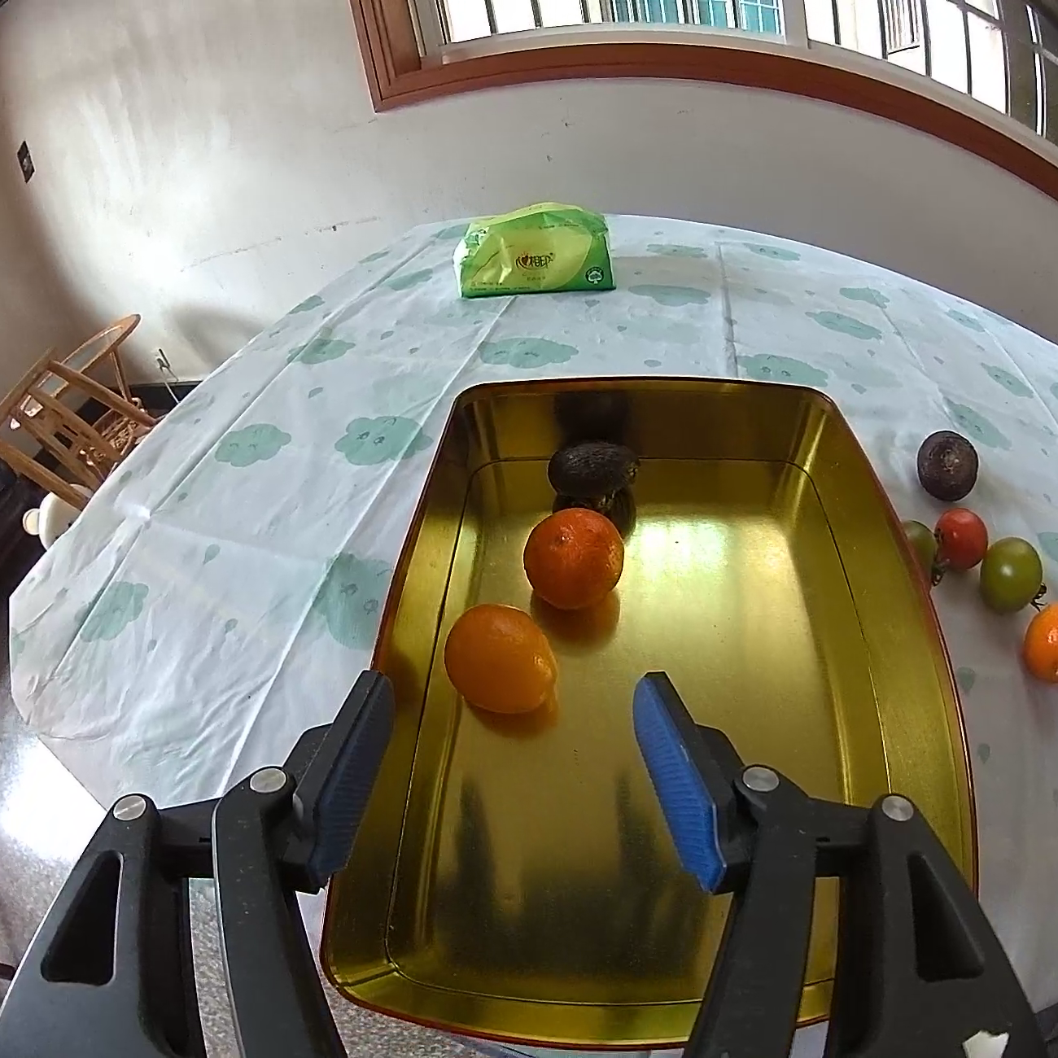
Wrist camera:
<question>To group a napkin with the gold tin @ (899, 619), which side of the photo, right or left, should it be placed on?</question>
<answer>right</answer>
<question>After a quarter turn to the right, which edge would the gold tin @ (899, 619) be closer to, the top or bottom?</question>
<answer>bottom</answer>
